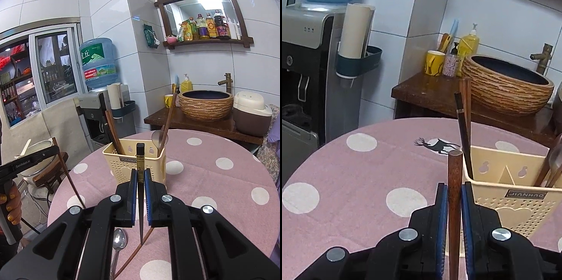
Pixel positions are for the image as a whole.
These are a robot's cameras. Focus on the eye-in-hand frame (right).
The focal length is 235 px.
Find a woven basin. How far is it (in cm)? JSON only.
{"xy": [508, 87], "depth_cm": 76.9}
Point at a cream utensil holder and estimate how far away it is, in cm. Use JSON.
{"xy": [517, 198], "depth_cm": 25.4}
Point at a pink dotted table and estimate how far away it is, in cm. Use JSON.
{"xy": [362, 190], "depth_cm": 37.7}
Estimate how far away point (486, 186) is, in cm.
23.9
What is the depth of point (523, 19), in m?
1.041
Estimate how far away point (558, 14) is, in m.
0.985
